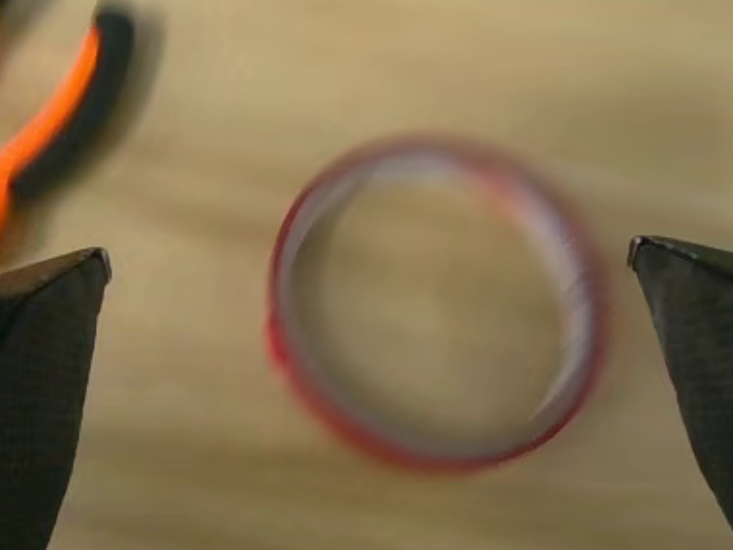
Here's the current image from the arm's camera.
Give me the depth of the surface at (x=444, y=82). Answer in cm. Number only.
22.9
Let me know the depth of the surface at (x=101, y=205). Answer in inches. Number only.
7.6
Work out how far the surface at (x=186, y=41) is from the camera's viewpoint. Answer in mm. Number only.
215
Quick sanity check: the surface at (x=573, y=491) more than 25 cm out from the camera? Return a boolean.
False
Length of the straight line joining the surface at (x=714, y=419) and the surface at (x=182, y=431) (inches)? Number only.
4.8
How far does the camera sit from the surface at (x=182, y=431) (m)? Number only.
0.179
